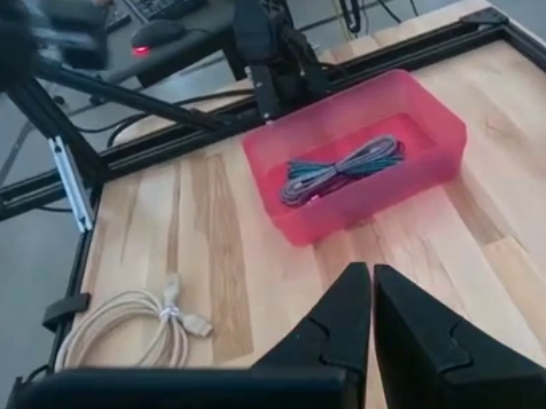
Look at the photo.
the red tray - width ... 271 millimetres
